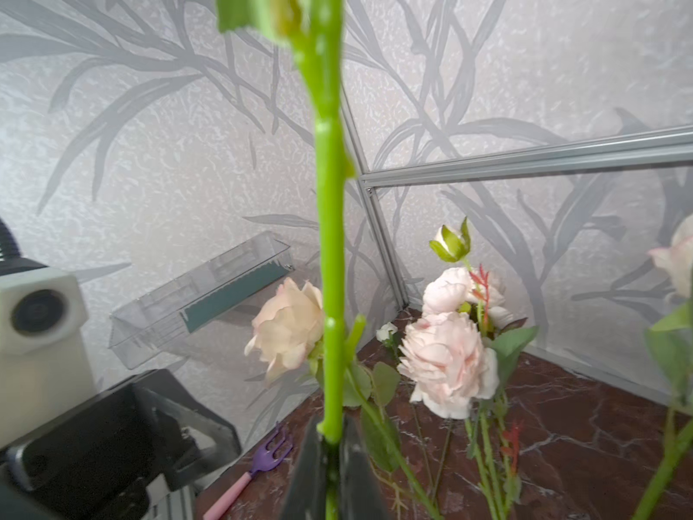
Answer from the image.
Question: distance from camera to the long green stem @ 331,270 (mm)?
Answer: 66

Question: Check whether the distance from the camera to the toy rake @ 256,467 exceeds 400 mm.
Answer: yes

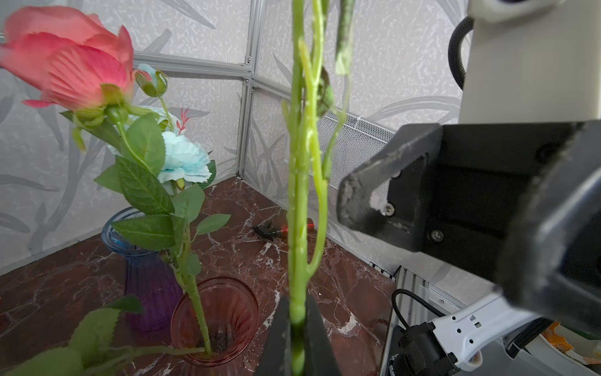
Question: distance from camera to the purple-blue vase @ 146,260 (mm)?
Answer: 323

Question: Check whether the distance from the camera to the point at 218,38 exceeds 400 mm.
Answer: yes

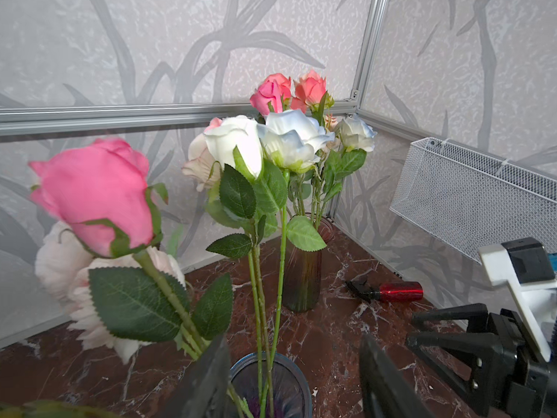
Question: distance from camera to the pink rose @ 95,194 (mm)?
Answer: 124

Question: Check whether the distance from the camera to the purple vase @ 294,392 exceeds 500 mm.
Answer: no

